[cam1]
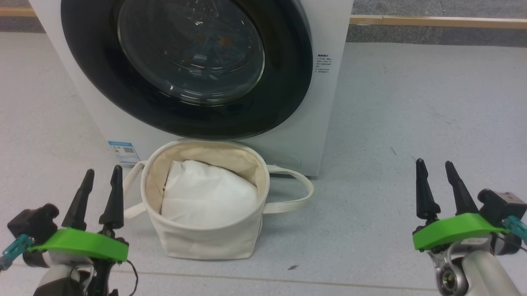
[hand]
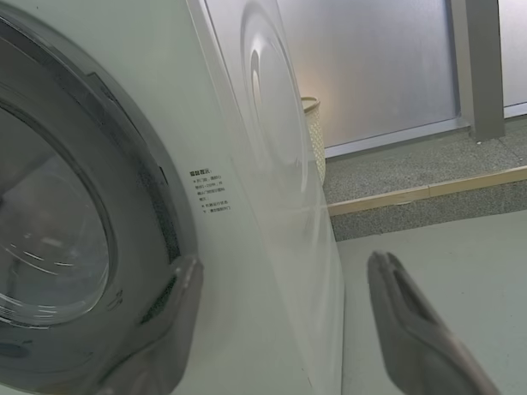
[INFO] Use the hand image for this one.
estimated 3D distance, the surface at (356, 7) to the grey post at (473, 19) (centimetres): 32.1
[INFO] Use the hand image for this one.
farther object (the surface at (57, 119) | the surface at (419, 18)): surface at (419, 18)
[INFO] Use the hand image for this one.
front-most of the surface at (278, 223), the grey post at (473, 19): surface at (278, 223)
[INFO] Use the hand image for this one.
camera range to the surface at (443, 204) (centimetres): 107.7
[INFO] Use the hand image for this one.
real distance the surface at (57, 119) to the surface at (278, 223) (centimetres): 26.1
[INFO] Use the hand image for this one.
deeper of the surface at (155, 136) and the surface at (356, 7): surface at (356, 7)
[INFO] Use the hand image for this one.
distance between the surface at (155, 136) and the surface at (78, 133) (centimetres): 7.0
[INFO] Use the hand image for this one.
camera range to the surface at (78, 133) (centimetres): 40.7
